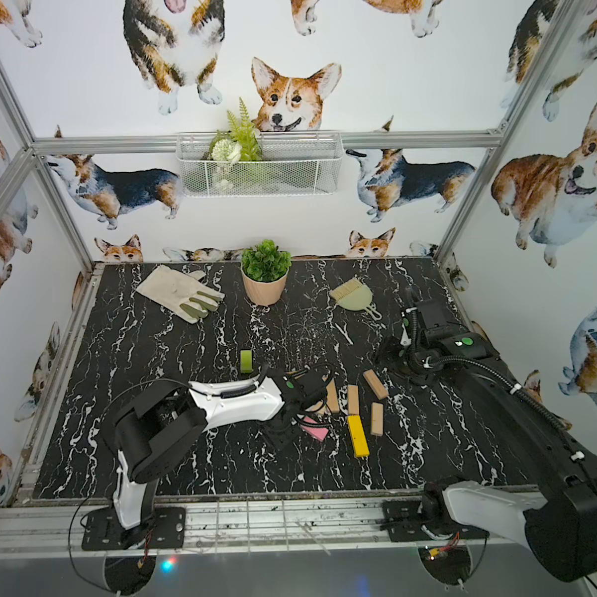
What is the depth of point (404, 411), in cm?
91.2
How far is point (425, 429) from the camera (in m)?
0.88
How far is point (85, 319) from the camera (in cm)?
111.8
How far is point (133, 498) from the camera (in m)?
0.57
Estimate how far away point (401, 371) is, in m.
0.72
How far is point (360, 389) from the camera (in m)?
0.94
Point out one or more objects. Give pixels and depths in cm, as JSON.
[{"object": "small wooden block", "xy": [352, 391], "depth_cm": 93.5}, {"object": "small brush with dustpan", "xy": [353, 295], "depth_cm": 114.2}, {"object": "potted green plant", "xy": [264, 268], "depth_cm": 103.6}, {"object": "lower right wooden block", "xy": [378, 409], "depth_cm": 90.8}, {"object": "long yellow block", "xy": [359, 445], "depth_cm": 85.2}]
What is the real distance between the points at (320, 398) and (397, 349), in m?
0.18
